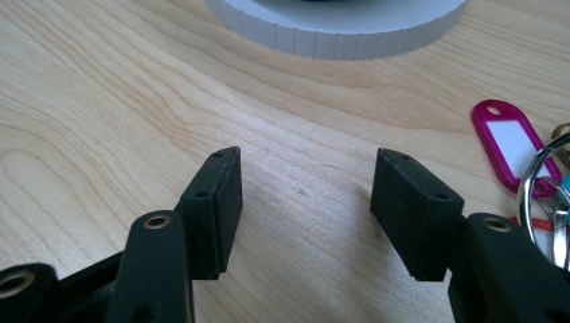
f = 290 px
**Question:** Estimate the distance from the camera to the spot at pixel [331, 117]. Give it in centimetres.
**Answer:** It's about 12.9 centimeters away.

**Question:** Estimate the real-world distance between the spot at pixel [471, 96] and the pink key tag near [511, 144]. Give it in centimetres.
**Answer:** Roughly 3.0 centimeters in a straight line.

**Question:** What's the camera's distance to the spot at pixel [105, 187]? Give it in centimetres.
**Answer:** Its depth is about 11.1 centimeters.

**Question:** If I'm looking through this camera, how far away is the pink key tag near [511, 144]? Give it in centimetres.
**Answer:** About 11.8 centimeters from the camera.

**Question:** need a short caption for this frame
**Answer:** Black gripper over a wood-grain surface beside key tags

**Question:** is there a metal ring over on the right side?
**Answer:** Yes, there's a shiny metal ring at the right edge.

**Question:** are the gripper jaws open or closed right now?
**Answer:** open, nothing between them

